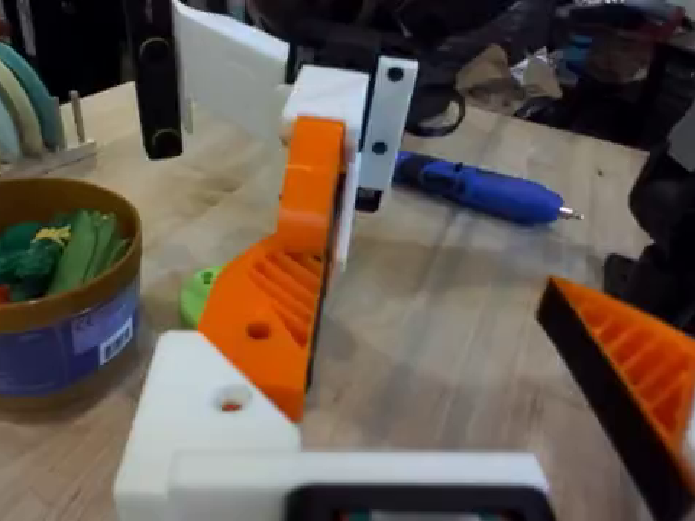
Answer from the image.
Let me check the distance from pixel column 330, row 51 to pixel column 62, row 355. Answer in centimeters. Looks like 20.5 centimeters.
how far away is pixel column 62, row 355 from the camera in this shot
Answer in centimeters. Estimated at 26.3 centimeters.
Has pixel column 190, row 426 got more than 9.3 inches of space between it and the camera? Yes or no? No
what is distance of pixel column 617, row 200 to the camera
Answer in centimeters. It's 71.3 centimeters away.
